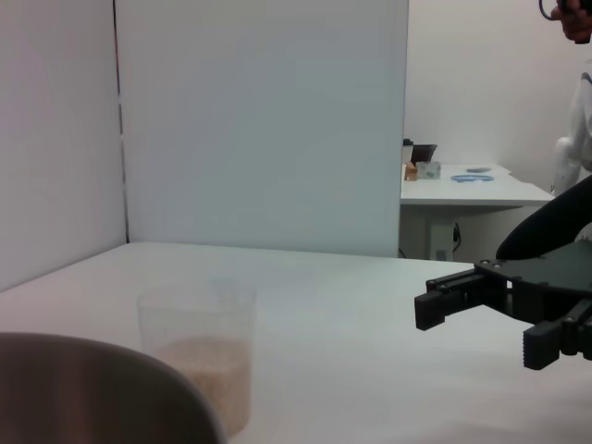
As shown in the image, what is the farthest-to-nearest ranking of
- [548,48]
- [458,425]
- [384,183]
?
[548,48]
[384,183]
[458,425]

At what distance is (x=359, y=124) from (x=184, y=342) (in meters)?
0.478

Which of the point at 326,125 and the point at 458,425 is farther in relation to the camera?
the point at 326,125

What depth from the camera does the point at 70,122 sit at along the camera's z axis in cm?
69.6

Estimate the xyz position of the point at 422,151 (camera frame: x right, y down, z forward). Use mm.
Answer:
(468, -259, 1995)

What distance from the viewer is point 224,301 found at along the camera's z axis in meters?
0.369

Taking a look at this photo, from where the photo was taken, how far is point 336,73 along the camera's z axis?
0.711 m

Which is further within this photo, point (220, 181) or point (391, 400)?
point (220, 181)

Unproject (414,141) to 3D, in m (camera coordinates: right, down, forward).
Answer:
(0.463, -0.306, 2.094)

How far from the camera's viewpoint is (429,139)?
2.083m

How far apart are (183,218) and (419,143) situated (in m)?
1.468

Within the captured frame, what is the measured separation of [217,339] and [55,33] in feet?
1.683

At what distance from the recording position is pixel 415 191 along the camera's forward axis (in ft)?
5.232

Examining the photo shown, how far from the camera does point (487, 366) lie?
1.366ft

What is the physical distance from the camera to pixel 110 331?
19.22 inches

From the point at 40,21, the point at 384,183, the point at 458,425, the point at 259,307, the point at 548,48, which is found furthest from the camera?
the point at 548,48

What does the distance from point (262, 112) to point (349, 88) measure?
11.9cm

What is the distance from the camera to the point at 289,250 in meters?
0.775

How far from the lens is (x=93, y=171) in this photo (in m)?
0.745

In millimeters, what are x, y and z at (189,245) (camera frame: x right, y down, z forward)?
(-144, 30, 809)

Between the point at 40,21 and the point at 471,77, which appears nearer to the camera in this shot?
the point at 40,21

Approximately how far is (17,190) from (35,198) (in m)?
0.030

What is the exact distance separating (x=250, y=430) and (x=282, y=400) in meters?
0.039
